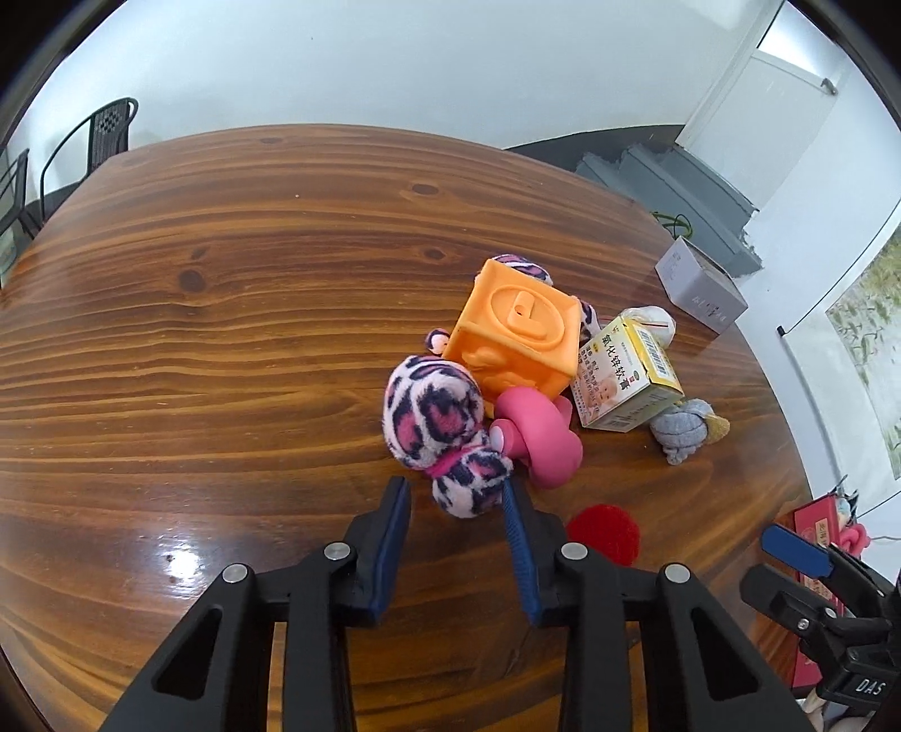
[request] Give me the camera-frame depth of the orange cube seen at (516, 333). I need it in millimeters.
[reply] 144 millimeters
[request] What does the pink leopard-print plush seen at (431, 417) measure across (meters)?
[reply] 0.038 meters
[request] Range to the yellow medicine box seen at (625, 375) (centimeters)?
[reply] 16.5 centimeters
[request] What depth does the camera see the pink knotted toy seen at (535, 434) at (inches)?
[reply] 4.8 inches
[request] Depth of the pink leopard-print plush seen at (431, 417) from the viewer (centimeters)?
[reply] 11.2 centimeters
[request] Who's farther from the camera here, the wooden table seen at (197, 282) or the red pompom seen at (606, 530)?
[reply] the wooden table
